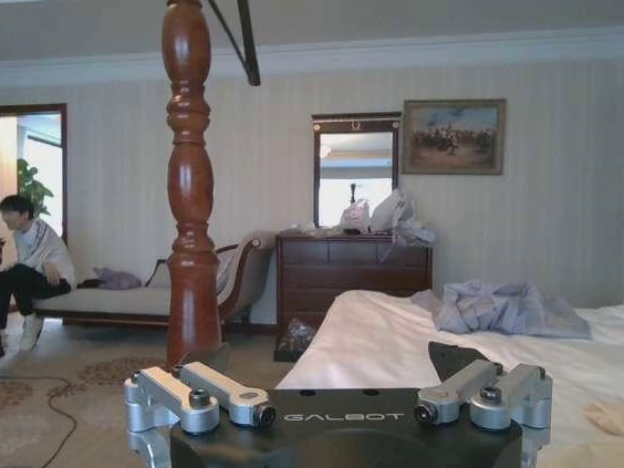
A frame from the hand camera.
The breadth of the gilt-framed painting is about 2.6 ft.
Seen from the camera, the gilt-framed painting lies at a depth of 11.8 ft.
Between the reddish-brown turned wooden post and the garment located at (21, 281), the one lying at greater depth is the garment.
